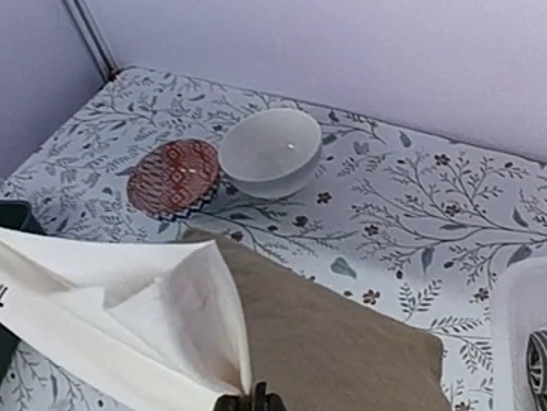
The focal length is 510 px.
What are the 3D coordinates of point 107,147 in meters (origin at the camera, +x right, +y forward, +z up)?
(-0.254, 0.751, 0.086)

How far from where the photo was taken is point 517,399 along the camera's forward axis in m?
0.306

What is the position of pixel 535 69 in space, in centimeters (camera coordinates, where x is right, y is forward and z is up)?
(27.0, 46.3, 13.2)

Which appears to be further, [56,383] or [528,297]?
[56,383]

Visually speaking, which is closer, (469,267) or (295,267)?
(469,267)

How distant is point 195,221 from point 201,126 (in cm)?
17.8

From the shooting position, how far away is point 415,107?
1.962 feet

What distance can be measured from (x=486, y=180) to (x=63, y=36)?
75.5cm

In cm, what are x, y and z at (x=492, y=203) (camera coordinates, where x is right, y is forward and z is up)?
(23.5, 51.7, -0.1)

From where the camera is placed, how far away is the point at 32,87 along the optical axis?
833mm

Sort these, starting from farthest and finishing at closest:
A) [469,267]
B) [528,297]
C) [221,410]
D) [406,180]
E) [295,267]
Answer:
[406,180], [295,267], [469,267], [528,297], [221,410]

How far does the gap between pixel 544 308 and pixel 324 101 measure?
0.420 meters

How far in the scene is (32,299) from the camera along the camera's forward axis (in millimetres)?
133

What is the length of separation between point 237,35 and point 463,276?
439mm

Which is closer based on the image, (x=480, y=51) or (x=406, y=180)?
(x=480, y=51)

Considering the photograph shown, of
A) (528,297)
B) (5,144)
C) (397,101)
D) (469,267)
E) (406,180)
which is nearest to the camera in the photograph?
(528,297)

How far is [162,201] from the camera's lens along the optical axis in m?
0.625

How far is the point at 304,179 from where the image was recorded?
56.2cm

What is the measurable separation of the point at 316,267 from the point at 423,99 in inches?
9.33

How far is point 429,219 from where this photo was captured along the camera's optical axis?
1.729ft

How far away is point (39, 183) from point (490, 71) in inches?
25.61

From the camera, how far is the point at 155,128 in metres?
0.752

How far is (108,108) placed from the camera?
0.820 meters
